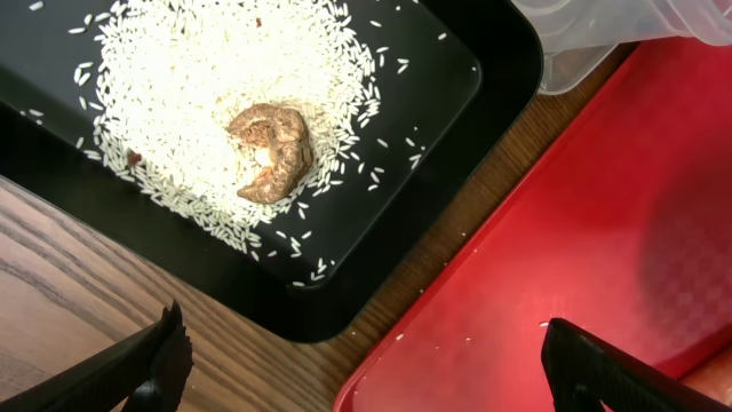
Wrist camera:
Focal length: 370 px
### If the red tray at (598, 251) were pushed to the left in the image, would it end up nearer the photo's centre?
yes

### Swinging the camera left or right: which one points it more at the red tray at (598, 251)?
right

